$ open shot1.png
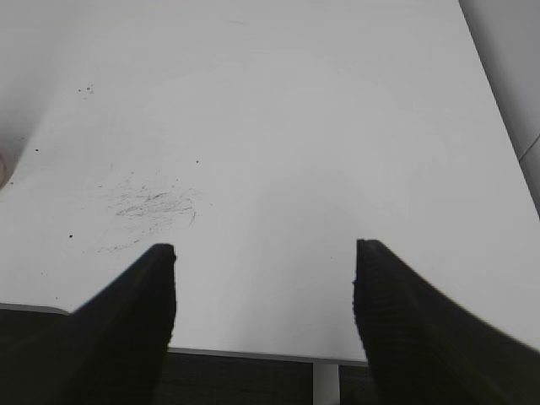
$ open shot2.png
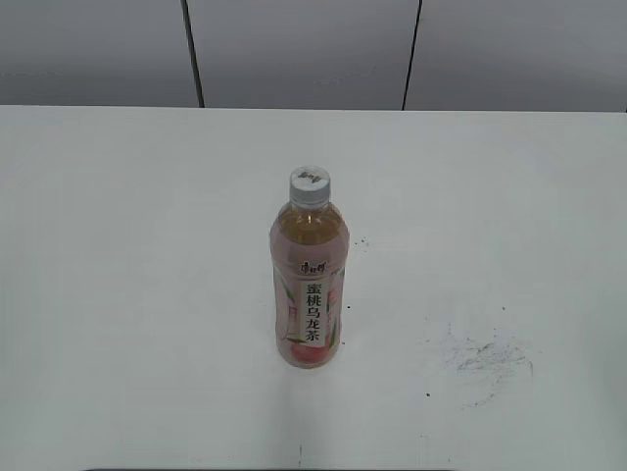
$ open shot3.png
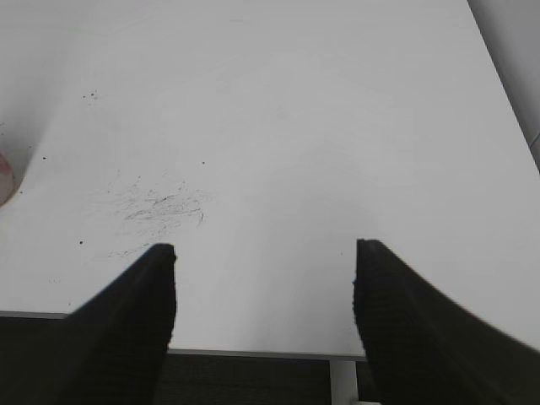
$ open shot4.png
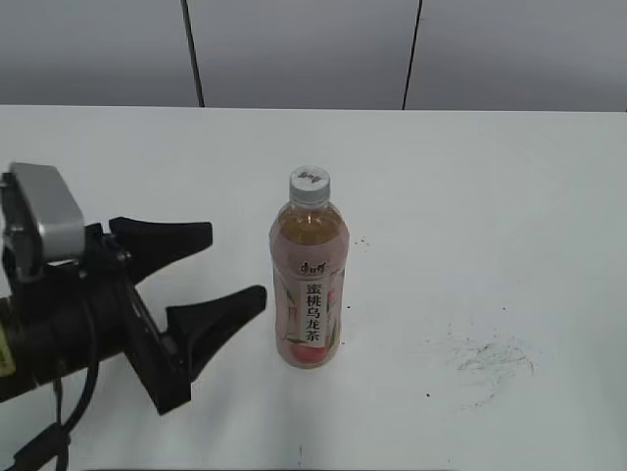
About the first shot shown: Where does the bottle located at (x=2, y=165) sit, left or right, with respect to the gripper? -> left
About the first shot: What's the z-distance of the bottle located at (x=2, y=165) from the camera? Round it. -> approximately 16 in
